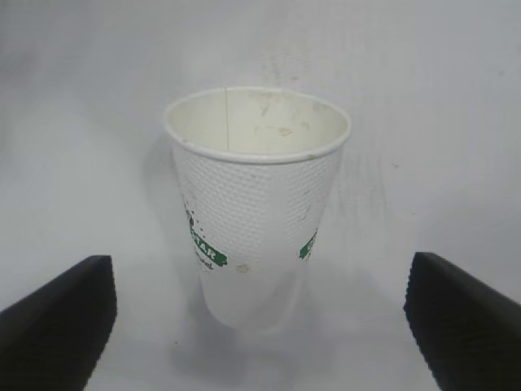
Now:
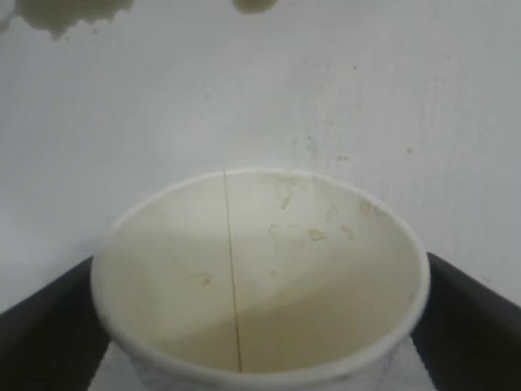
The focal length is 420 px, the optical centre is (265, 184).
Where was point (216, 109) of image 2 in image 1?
[211, 44]
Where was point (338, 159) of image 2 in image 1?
[293, 79]
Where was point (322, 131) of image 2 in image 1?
[282, 59]
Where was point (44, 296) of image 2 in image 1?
on the gripper
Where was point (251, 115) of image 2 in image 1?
[235, 47]
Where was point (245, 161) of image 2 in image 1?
[231, 81]
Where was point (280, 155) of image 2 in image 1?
[254, 76]
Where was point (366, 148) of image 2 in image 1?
[312, 71]
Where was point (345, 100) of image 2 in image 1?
[296, 37]
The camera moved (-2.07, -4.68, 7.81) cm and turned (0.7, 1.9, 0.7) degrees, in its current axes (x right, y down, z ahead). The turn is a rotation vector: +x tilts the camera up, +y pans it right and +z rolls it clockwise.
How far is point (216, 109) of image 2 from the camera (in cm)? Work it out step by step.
Match in image 1: (211, 44)
Lens distortion: small
Without the rotation = (211, 44) rotated by (-0.7, -1.9, -0.7) degrees = (195, 50)
Disparity in y = 50 - 109 = -59 px
Pixels from centre = 50 - 184 = -134 px
Depth = (focal length × move down - pixels from centre × move ahead) / disparity = (420 × (-4.68) - (-134) × 7.81) / (-59) = (-1965.6 - (-1046.54)) / (-59) = -919.06 / (-59) = 15.6 cm
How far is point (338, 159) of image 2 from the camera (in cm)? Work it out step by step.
Match in image 1: (293, 79)
Lens distortion: small
Without the rotation = (293, 79) rotated by (-0.7, -1.9, -0.7) degrees = (278, 84)
Disparity in y = 84 - 159 = -75 px
Pixels from centre = 84 - 184 = -100 px
Depth = (focal length × move down - pixels from centre × move ahead) / disparity = (420 × (-4.68) - (-100) × 7.81) / (-75) = (-1965.6 - (-781)) / (-75) = -1184.6 / (-75) = 15.8 cm
